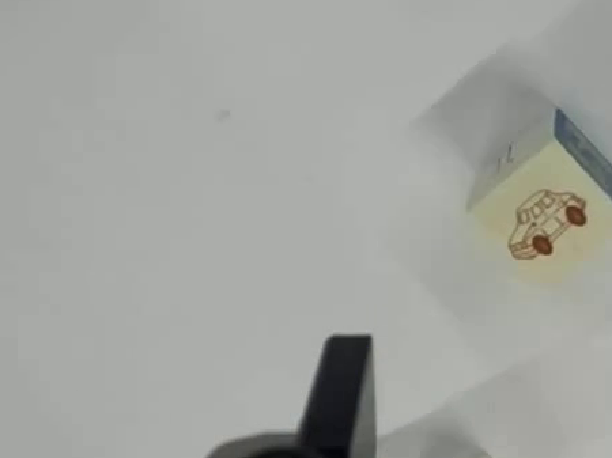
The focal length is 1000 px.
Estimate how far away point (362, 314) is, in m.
0.305
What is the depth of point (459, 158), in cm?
28.1
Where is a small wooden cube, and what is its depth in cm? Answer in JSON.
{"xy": [552, 192], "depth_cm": 25.6}
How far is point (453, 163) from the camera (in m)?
0.281
